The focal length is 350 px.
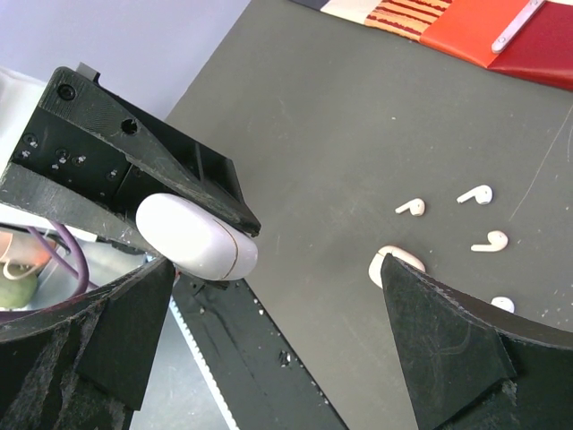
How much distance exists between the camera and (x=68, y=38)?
0.56 m

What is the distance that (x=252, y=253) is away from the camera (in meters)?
0.15

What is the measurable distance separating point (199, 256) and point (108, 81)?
0.62 metres

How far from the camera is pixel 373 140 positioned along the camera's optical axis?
43.3 cm

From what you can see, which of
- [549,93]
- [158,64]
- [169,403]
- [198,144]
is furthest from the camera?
[158,64]

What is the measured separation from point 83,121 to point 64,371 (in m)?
0.13

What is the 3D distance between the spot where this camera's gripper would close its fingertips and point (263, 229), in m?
0.34

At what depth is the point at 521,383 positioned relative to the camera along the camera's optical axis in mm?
64

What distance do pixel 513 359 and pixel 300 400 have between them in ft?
1.23

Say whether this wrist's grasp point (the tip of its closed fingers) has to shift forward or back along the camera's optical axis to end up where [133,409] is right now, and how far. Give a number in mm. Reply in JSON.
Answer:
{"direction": "back", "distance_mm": 39}

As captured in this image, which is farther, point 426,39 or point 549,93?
point 426,39

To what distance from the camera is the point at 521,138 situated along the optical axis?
344 mm

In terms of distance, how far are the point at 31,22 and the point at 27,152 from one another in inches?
19.88

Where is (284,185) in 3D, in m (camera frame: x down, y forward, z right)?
(-0.044, 0.490, -0.003)

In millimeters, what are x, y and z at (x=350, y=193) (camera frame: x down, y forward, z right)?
(-29, 431, 79)

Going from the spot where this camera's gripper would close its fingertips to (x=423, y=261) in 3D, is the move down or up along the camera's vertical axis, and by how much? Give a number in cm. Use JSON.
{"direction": "down", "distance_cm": 2.5}

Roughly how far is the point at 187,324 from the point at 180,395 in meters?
0.10

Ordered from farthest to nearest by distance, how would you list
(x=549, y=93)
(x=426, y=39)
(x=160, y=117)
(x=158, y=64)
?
(x=160, y=117)
(x=158, y=64)
(x=426, y=39)
(x=549, y=93)

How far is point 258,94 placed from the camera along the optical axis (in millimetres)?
568

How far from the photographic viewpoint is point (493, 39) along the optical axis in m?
0.38

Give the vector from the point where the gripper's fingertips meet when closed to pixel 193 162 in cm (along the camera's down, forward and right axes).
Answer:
(-5.2, 5.3, -5.0)

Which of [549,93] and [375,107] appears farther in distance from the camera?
[375,107]

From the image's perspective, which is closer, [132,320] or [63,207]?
[132,320]

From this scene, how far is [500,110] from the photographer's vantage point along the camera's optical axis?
0.36 meters

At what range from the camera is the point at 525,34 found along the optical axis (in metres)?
0.36

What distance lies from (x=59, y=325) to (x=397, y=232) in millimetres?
355

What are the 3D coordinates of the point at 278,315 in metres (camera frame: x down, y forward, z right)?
(0.123, 0.440, -0.009)
